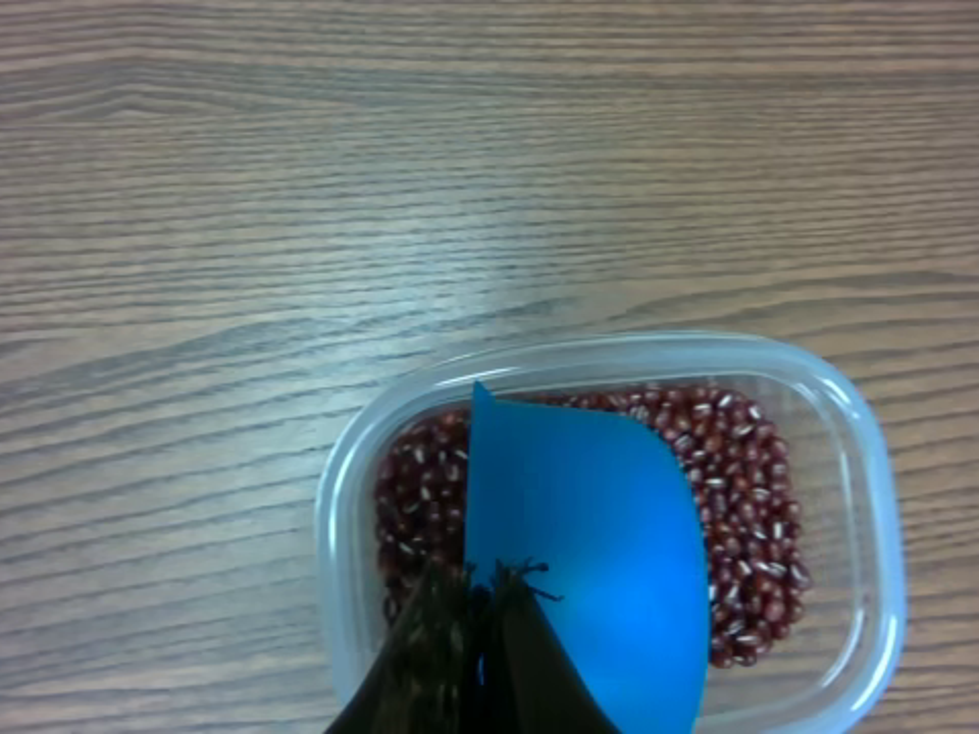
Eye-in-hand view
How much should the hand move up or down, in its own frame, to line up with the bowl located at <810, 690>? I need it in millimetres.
93 down

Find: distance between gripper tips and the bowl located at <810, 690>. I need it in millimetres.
145

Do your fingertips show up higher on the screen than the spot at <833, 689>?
yes

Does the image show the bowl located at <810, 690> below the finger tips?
yes

